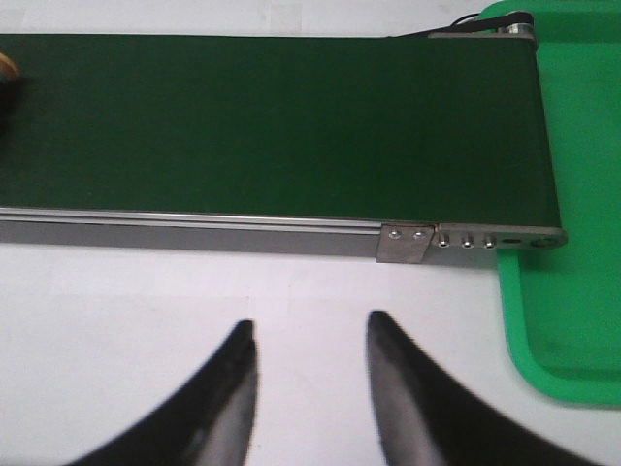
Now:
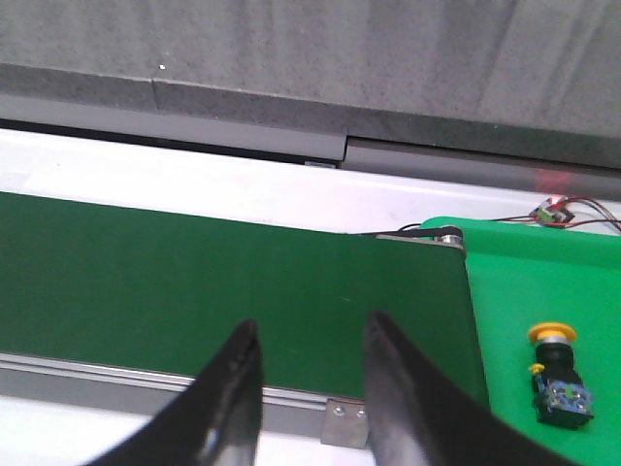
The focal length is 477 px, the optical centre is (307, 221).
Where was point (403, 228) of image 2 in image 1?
[457, 22]
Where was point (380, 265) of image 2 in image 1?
[434, 72]
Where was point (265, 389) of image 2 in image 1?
[316, 220]
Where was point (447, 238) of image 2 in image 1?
[514, 27]
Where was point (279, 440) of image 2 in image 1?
[334, 262]
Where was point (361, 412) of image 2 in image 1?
[418, 233]
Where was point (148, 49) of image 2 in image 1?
out of view
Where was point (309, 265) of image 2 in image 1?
[350, 81]
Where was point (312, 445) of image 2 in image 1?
[368, 264]
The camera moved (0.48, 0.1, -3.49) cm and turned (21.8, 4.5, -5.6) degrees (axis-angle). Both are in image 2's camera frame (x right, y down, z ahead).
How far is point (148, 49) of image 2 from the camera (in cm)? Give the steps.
In image 1: out of view, so can't triangulate
Estimated depth ≈ 57.8 cm
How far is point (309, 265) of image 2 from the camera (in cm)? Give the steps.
In image 1: (350, 81)
Lens distortion: small
Corrected for the turn = (350, 81) rotated by (-21.8, -4.5, 5.6) degrees = (315, 269)
Parallax in x = 315 − 309 = 6 px, too small to triangulate
Estimated depth ≈ 39.5 cm
